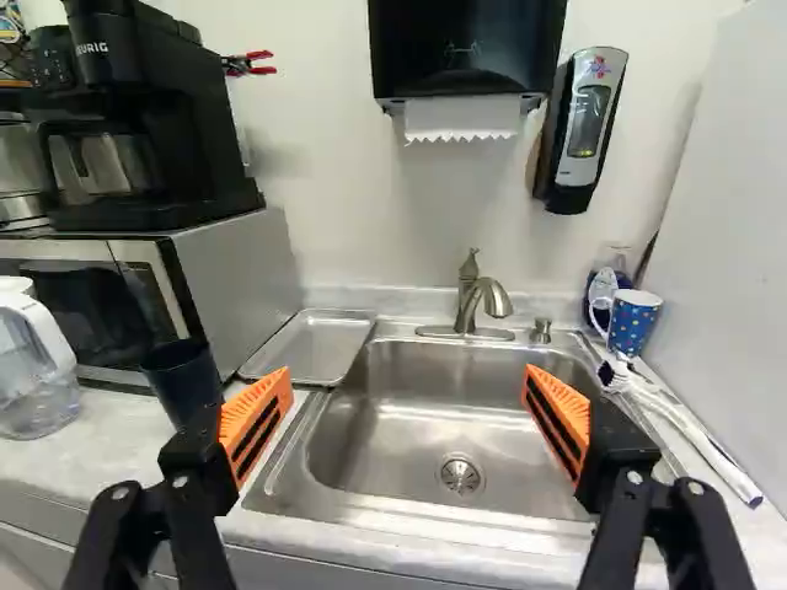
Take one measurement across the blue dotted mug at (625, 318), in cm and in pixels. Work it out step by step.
True size ≈ 15.2 cm
Edge pixels: (609, 350), (641, 290)
Size in pixels = sqrt((641 - 609)^2 + (350 - 290)^2) = 68 px
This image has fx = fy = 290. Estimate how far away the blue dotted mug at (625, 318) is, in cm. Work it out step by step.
Distance = focal length * true size / size in pixels = 290 * 15.2 / 68 = 64.8 cm
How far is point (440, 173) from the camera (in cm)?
72.8
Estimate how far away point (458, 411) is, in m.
0.79
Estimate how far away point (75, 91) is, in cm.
43.3
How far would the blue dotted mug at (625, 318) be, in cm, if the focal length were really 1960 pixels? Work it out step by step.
Distance = focal length * true size / size in pixels = 1960 * 15.2 / 68 = 438.1 cm
